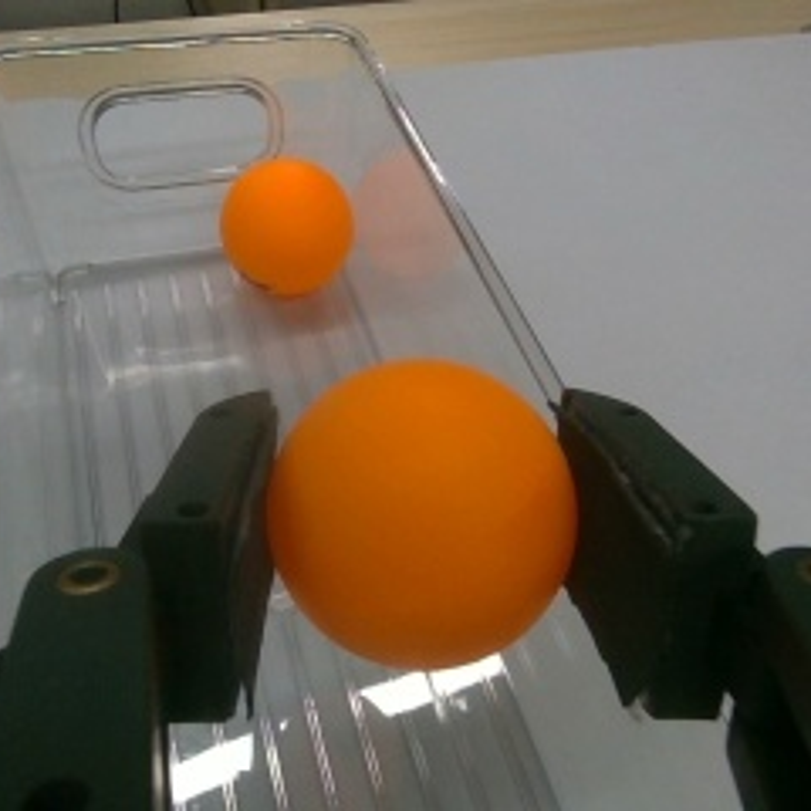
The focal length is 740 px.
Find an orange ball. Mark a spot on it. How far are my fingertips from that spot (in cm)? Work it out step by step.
Where the fingertips would meet: at (407, 454), depth ≈ 11.4 cm
Orange ball: at (417, 511), depth ≈ 7.5 cm
Ahead = object depth − fingertip depth = 7.5 − 11.4 = -3.9 cm
Right of the fingertips ≈ -0.2 cm
Down from the fingertips ≈ 0.3 cm
Distance = √(ahead² + right² + down²) = √((-3.9)² + (-0.2)² + 0.3²) = 3.9 cm
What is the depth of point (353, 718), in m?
0.16
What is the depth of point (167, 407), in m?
0.21
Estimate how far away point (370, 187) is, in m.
0.22
